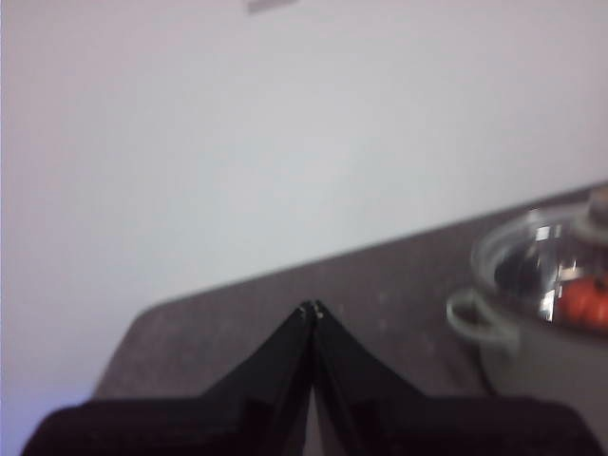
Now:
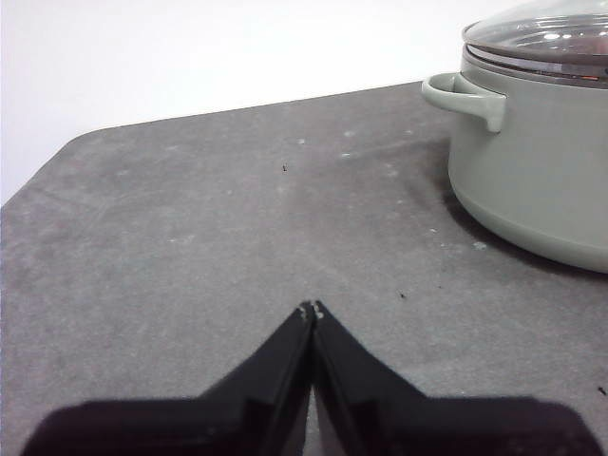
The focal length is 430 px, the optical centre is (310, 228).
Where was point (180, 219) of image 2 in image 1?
hidden
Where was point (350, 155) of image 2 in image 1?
[386, 325]
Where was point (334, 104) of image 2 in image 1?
[364, 260]
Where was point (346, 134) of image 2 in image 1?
[380, 298]
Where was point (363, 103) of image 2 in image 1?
[389, 258]
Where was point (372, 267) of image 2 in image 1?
out of view
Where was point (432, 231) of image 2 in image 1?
hidden
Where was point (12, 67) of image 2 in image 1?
[84, 262]
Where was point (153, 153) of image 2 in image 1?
[210, 331]
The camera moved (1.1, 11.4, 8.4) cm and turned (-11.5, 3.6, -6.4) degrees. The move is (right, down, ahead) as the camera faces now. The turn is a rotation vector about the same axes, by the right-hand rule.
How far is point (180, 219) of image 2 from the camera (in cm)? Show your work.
Same point in image 1: hidden, so can't triangulate
Estimated depth ≈ 45.2 cm
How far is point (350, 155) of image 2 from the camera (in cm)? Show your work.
Same point in image 1: (386, 325)
Lens distortion: small
Corrected for the turn = (386, 325) rotated by (11.5, -3.6, 6.4) degrees = (351, 243)
Shift in y = 243 − 155 = 88 px
Pixels from centre = 243 − 228 = 15 px
Depth = (focal length × move down − pixels from centre × move ahead) ÷ shift = (430 × 11.4 − 15 × 8.4) ÷ 88 = (4902 − 126) ÷ 88 = 4776 ÷ 88 = 54.3 cm
